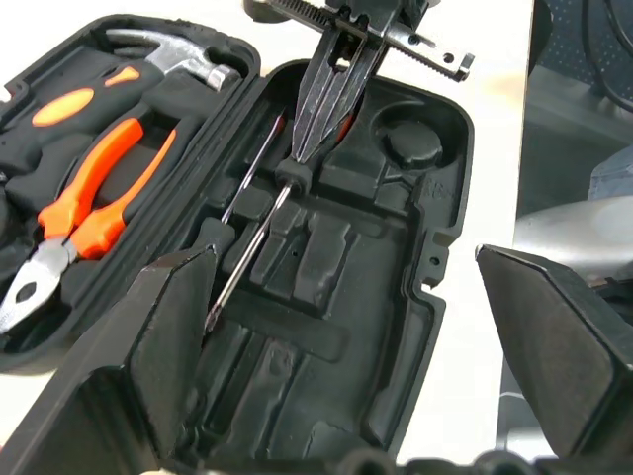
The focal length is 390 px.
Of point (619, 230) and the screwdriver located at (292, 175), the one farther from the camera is point (619, 230).
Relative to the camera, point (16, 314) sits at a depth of 7.1 in.
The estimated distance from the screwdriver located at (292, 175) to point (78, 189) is 4.6 in.
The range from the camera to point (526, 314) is 3.2 in.
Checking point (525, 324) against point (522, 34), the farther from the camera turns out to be point (522, 34).
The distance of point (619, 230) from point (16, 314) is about 18.9 in.
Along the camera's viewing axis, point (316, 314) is 7.9 in out.
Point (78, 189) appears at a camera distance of 8.3 in.
